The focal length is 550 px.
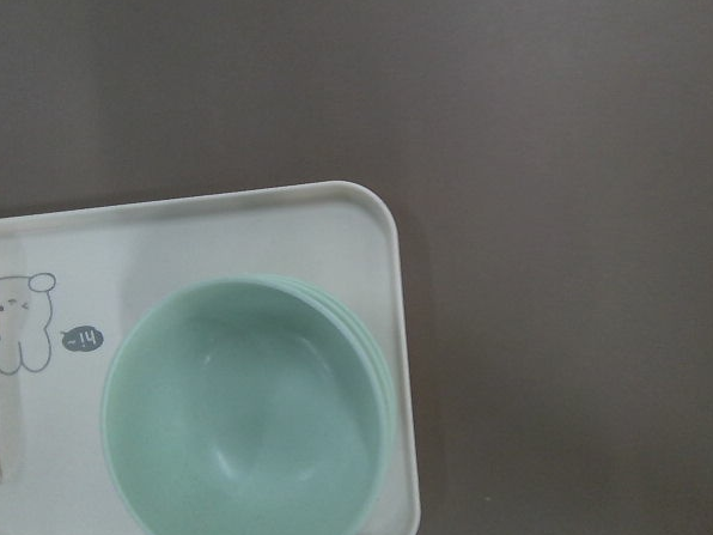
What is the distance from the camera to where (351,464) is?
0.299m

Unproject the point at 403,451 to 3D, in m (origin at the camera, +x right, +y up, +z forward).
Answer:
(0.027, -0.107, 0.322)

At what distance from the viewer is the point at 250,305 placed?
290mm

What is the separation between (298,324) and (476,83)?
0.550ft

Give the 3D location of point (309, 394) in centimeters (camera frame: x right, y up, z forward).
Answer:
(-2.7, -7.1, 31.2)

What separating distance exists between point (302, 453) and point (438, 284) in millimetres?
122

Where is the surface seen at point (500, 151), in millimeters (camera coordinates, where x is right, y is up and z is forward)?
(81, 65, 310)

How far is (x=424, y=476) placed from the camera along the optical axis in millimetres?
325

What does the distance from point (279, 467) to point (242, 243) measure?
0.130m

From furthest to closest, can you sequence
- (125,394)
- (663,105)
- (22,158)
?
1. (22,158)
2. (663,105)
3. (125,394)

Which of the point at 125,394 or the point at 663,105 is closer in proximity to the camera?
the point at 125,394

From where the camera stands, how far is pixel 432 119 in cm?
31.4

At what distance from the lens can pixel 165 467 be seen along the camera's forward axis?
291 millimetres

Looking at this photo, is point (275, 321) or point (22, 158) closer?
point (275, 321)

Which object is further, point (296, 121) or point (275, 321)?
point (296, 121)

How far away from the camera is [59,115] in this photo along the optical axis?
346mm

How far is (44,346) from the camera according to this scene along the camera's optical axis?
0.353m

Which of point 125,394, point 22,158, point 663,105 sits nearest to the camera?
point 125,394

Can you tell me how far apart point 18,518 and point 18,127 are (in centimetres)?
25.4

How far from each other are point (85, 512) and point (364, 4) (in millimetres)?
358

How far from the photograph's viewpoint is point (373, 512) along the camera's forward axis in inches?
12.91

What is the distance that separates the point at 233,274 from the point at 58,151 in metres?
0.139

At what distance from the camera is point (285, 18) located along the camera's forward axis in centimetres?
32.3
